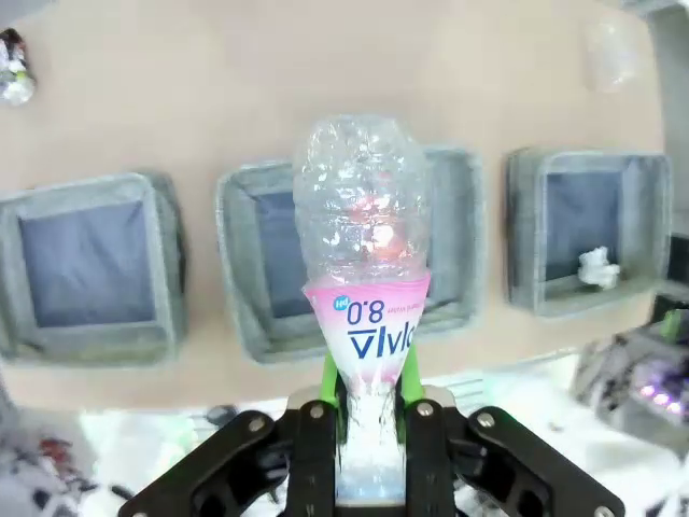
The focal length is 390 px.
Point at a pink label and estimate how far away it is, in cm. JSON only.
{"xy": [369, 322], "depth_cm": 11.6}
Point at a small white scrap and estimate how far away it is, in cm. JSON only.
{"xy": [596, 271], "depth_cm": 52.7}
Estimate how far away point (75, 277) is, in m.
0.429
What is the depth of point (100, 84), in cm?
38.5
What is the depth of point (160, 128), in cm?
41.4
